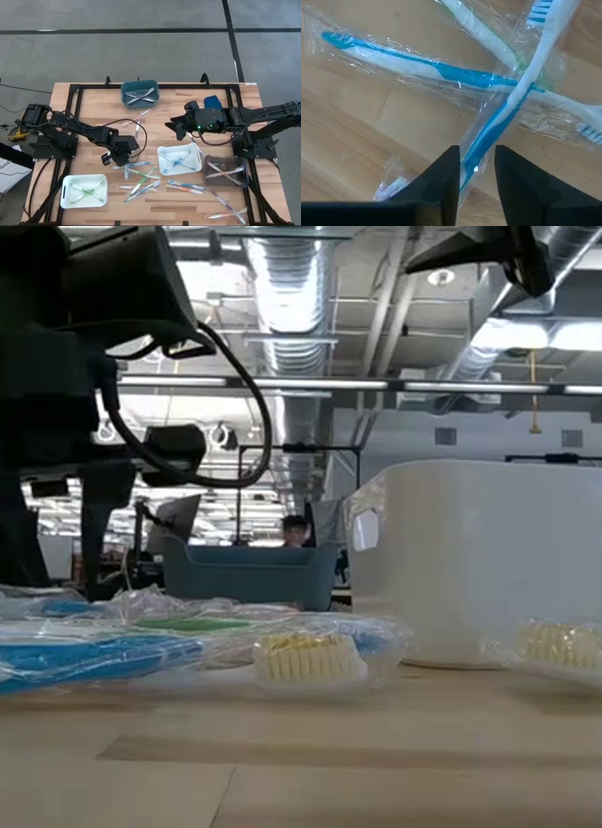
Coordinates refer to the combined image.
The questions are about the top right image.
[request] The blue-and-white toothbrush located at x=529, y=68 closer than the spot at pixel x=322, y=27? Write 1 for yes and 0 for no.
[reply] 1
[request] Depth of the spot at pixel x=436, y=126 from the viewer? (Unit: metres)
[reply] Its depth is about 0.132 m.
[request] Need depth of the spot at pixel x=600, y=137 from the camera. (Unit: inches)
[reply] Around 4.4 in.
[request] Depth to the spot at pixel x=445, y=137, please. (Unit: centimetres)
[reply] 13.1 cm, roughly.
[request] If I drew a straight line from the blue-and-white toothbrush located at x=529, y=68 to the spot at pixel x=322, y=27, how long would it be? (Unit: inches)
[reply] roughly 5.2 in
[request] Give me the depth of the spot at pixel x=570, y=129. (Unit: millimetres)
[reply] About 114 mm from the camera.
